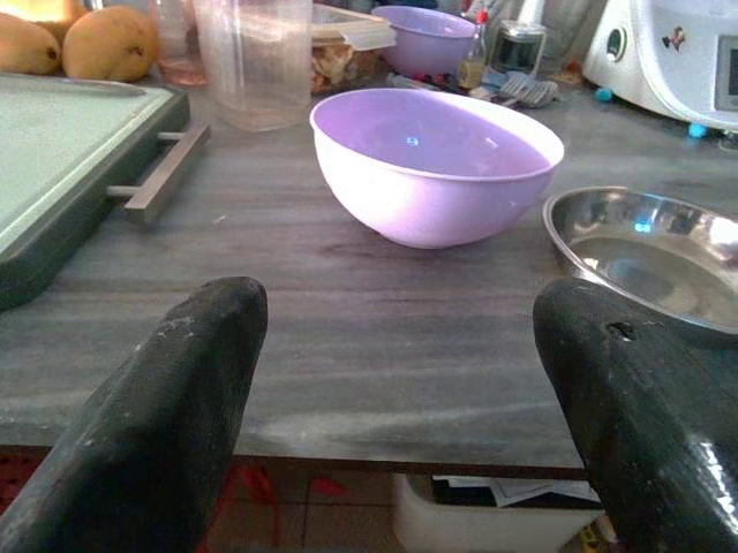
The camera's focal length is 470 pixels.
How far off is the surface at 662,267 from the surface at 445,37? Straight line: 0.385 metres.
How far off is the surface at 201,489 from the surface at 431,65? Straight line: 0.567 metres.
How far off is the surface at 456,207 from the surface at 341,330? Straight line: 0.078 metres.
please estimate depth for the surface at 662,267 Close to 0.266 metres.
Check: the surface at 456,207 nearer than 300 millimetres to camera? yep
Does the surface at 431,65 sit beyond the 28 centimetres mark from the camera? yep
